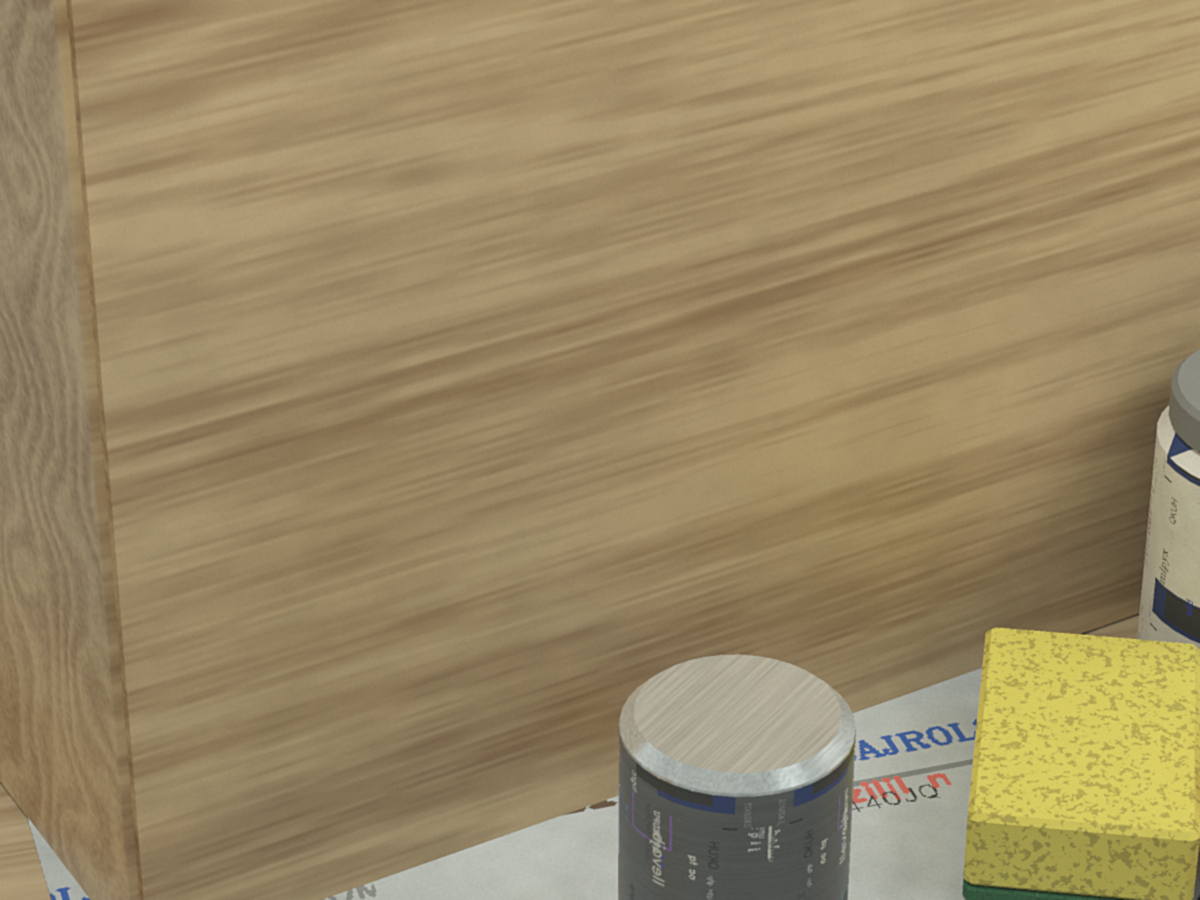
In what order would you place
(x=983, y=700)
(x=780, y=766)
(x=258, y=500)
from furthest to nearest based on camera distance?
(x=983, y=700) → (x=258, y=500) → (x=780, y=766)

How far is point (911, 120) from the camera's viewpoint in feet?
3.529

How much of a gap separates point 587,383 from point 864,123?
4.63 inches

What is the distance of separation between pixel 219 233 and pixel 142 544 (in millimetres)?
97

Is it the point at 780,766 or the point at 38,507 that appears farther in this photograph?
the point at 38,507

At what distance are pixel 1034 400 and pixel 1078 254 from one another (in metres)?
0.053

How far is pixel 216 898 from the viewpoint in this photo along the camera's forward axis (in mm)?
1068

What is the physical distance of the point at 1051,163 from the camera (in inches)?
43.90

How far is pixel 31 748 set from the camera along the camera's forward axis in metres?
1.104

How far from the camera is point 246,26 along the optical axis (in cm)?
93.6

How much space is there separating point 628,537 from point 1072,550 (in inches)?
7.51

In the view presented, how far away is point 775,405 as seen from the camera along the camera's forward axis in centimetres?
109.9

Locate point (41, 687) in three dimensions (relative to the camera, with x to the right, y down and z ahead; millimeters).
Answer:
(-173, 74, 1077)

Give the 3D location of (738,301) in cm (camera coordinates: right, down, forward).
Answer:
(4.3, -4.6, 107.1)

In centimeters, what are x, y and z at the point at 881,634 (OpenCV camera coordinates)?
(9.5, 6.2, 117.1)

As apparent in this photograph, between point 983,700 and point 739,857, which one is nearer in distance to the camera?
point 739,857

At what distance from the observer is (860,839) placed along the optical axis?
44.04 inches

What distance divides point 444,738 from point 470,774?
0.019 m

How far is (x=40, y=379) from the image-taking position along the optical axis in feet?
3.277

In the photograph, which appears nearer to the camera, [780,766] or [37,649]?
[780,766]

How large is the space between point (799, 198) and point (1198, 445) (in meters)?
0.171

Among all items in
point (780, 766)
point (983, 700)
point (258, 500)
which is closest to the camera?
point (780, 766)

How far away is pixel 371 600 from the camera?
1.048 m
